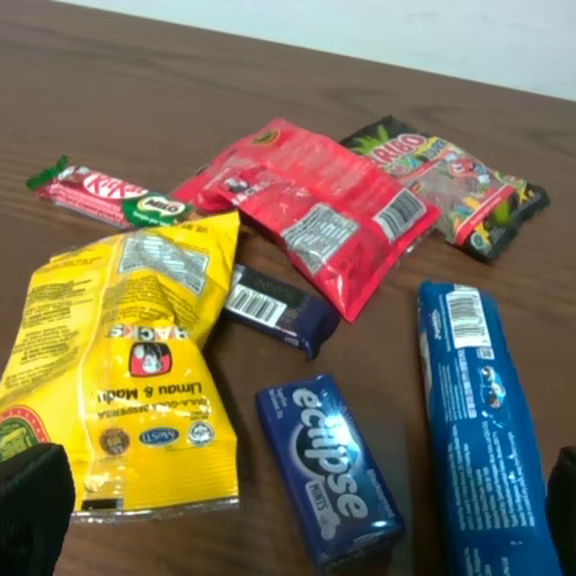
the small blue packet at pixel (x=488, y=471) fingertip range	140 millimetres
the yellow bag at pixel (x=104, y=391) horizontal side vs hand	Left
gap fingertips the red packet at pixel (x=346, y=218)	231 millimetres
